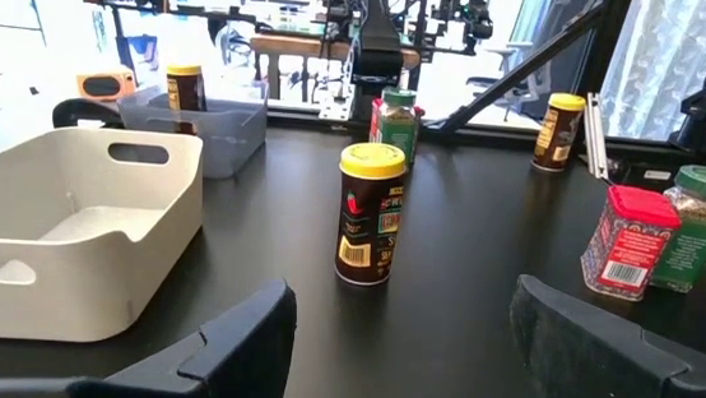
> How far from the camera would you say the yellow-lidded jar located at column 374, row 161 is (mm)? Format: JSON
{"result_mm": 312}
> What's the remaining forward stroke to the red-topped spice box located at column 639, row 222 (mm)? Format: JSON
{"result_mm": 218}
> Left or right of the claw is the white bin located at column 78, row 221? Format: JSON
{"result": "left"}
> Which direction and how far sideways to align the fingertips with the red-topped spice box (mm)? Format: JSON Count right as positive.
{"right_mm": 212}
